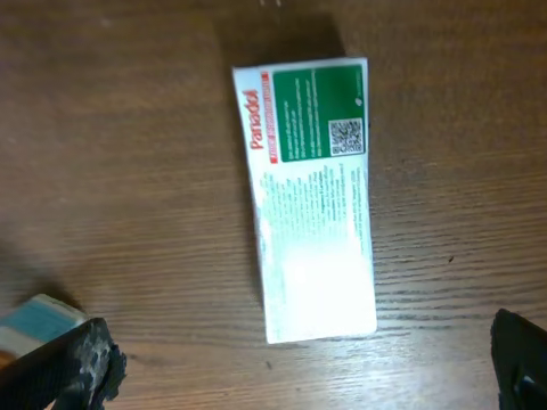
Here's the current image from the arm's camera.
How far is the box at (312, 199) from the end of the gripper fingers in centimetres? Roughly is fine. Around 7 cm to the box.
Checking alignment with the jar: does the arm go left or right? Easy: left.
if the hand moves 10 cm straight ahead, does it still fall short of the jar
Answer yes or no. No
